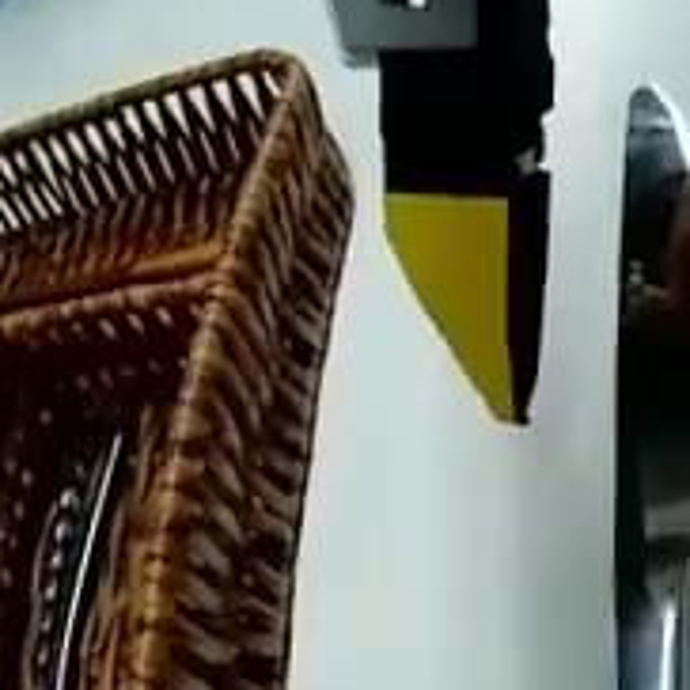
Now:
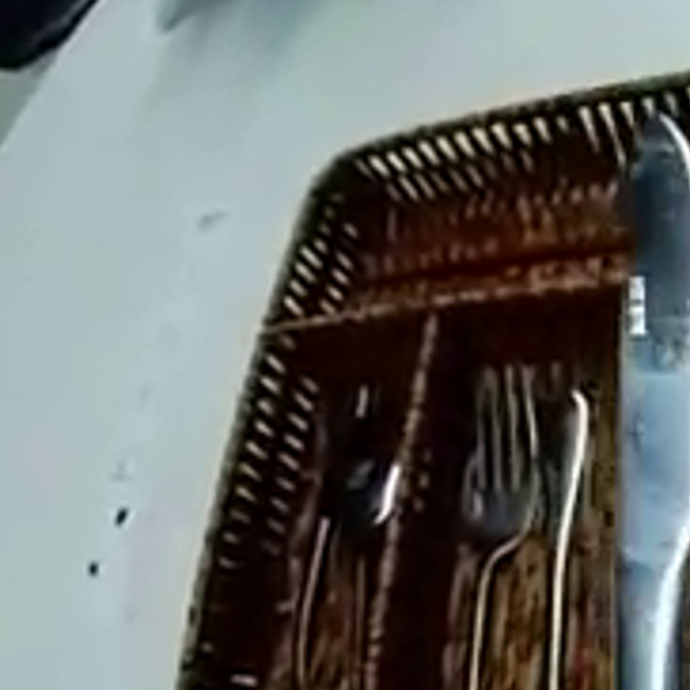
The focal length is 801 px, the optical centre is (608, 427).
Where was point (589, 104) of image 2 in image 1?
[38, 137]
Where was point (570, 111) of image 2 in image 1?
[24, 146]
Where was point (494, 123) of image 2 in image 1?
out of view
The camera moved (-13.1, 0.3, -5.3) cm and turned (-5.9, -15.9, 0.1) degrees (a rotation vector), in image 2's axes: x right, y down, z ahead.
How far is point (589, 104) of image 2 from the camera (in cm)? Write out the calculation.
Match in image 1: (38, 137)
Lens distortion: too large to triangulate
Depth by eye ≈ 31.1 cm
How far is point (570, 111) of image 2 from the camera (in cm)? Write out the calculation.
Match in image 1: (24, 146)
Lens distortion: too large to triangulate
Depth by eye ≈ 31.4 cm
